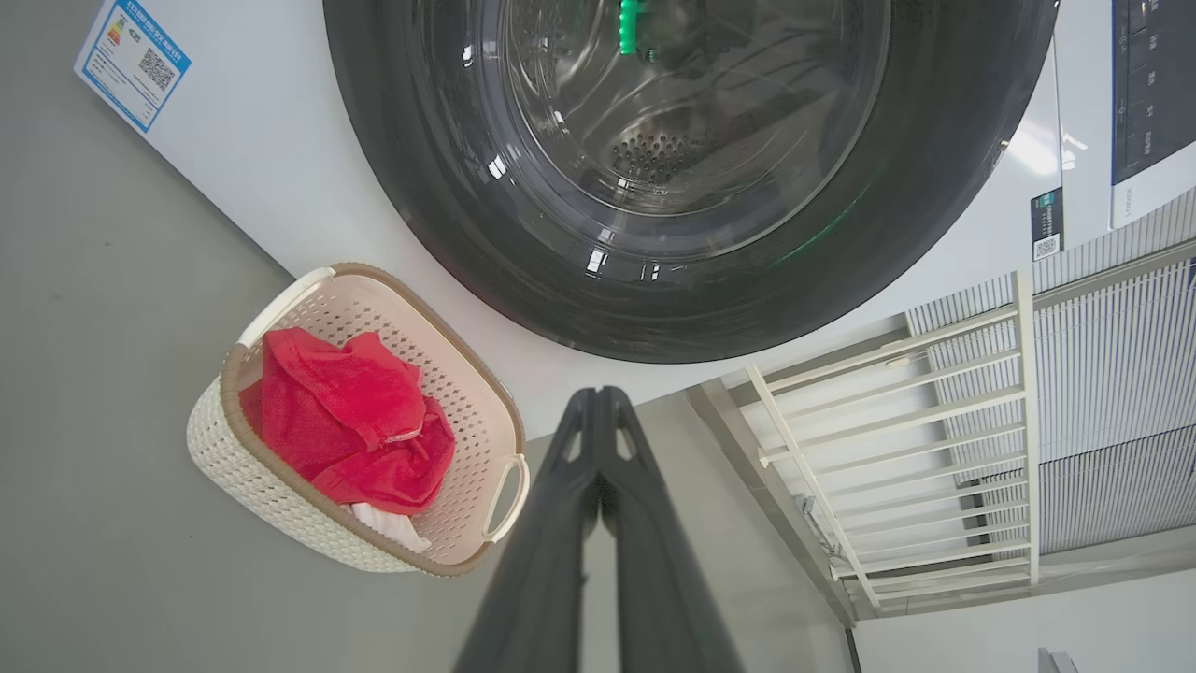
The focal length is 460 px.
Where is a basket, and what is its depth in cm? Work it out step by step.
Position in the image: (347, 300)
Endpoints: (292, 537), (454, 334)
Size in the image = √((454 − 292)² + (537 − 334)²) = 260 px
Physical size ≈ 23.0 cm
Depth = focal length × physical size ÷ size in the image = 460 × 23.0 ÷ 260 = 40.7 cm
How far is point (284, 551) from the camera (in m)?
0.394
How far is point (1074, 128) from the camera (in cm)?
31.9
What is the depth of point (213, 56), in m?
0.350
